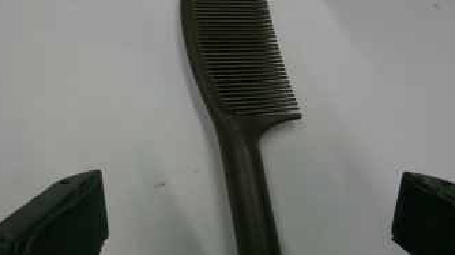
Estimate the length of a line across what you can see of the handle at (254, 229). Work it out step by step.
Real size ≈ 1.7 cm
Opposite edges: (236, 233), (275, 226)
Apparent size = sqrt((275 - 236)^2 + (233 - 226)^2) = 40 px
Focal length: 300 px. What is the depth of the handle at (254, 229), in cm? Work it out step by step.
Depth = focal length * real size / apparent size = 300 * 1.7 / 40 = 12.8 cm
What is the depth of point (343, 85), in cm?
16.7
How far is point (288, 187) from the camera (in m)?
0.149
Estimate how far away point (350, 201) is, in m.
0.150
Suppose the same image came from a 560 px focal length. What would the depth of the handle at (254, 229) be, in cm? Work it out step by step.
Depth = focal length * real size / apparent size = 560 * 1.7 / 40 = 23.8 cm
